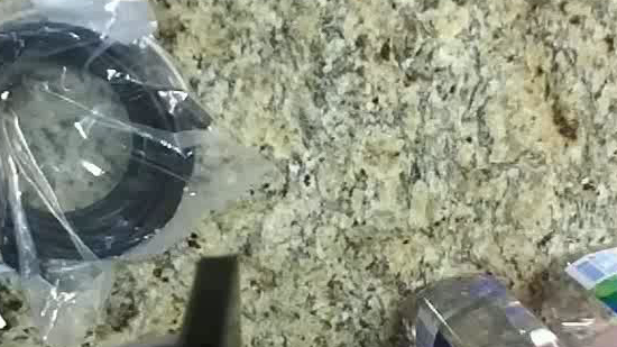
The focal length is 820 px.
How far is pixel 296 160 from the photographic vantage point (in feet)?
1.547

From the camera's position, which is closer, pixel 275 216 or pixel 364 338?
pixel 275 216

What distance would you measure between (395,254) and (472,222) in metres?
0.053

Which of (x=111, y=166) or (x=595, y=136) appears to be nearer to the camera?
(x=111, y=166)

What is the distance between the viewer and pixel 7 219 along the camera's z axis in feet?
1.381

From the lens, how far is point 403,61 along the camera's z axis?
470 mm

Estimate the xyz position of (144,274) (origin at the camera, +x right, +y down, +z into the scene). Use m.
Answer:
(-0.094, 0.058, 0.470)

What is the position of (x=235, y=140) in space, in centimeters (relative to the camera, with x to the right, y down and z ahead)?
(-4.1, -1.8, 45.9)

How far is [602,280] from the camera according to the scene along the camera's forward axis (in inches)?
19.39

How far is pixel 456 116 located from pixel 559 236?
0.115 metres

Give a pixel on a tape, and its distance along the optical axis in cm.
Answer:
(62,140), 42.3 cm

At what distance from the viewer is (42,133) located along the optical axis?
41.9 cm

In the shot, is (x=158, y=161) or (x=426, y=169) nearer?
(x=158, y=161)

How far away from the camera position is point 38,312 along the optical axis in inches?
18.14

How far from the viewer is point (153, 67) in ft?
1.378

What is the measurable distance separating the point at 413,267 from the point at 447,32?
0.145 m

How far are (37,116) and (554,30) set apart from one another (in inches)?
11.64

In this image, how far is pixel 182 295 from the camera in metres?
0.479
